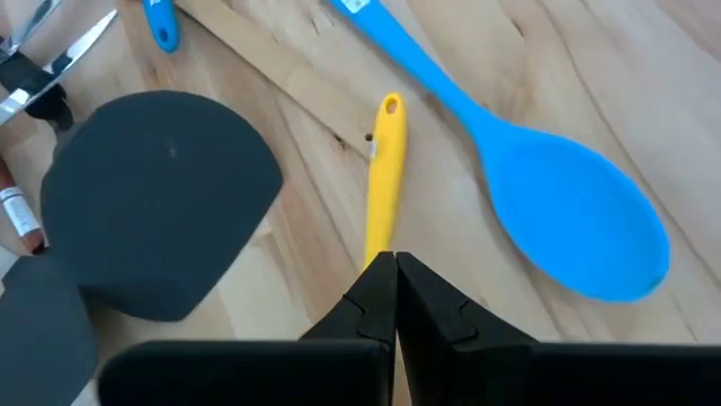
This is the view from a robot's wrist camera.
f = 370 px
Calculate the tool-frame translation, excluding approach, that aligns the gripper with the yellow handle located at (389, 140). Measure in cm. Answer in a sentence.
To center the yellow handle located at (389, 140) on the tool axis, the gripper moves 0.4 cm right and 2.0 cm up.
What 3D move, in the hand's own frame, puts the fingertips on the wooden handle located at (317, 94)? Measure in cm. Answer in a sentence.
The hand-frame displacement from the fingertips to the wooden handle located at (317, 94) is 3.7 cm left, 4.1 cm up and 12.9 cm forward.
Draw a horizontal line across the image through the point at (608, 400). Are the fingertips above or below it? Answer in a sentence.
In the image, the fingertips are above the point at (608, 400).
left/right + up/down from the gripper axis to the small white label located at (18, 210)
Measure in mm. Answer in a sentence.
In the gripper frame, pointing the fingers straight at the small white label located at (18, 210) calls for a shift of 230 mm left and 30 mm down.
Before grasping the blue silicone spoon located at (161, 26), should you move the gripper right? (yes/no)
No.
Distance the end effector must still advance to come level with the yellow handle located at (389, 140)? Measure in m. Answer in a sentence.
In the gripper's forward direction, the gap from the tips to the yellow handle located at (389, 140) measures 0.093 m.
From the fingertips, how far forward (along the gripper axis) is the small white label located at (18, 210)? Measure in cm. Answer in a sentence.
The remaining forward travel before the fingers are even with the small white label located at (18, 210) is 12.1 cm.
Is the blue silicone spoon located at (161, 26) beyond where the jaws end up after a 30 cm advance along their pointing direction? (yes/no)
No.
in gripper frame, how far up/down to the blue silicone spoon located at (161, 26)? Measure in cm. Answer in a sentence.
The up/down offset of the blue silicone spoon located at (161, 26) from the tool axis, in the gripper frame, is 8.1 cm up.
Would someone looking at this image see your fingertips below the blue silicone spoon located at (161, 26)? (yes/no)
Yes.
